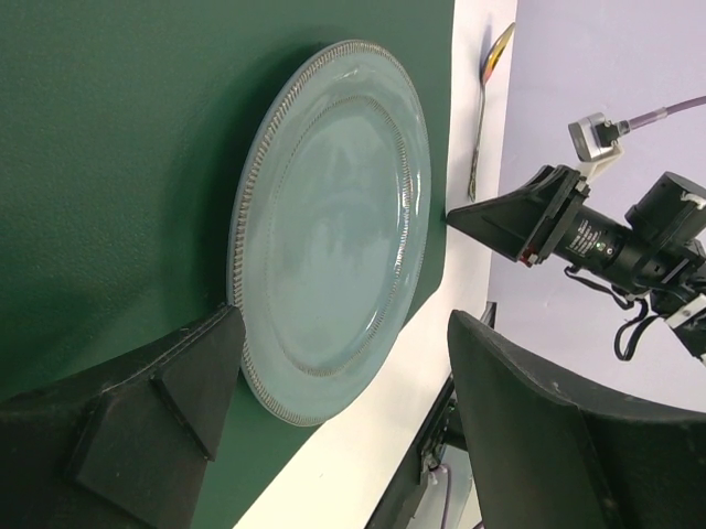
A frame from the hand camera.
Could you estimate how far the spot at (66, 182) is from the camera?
127 millimeters
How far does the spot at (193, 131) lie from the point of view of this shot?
163 millimeters
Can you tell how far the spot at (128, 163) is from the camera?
143 millimeters
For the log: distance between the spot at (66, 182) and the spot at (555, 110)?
716 millimeters
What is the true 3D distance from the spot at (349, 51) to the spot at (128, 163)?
119 millimeters
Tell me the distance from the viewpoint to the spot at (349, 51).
207 millimeters
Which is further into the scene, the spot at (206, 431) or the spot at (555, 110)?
the spot at (555, 110)
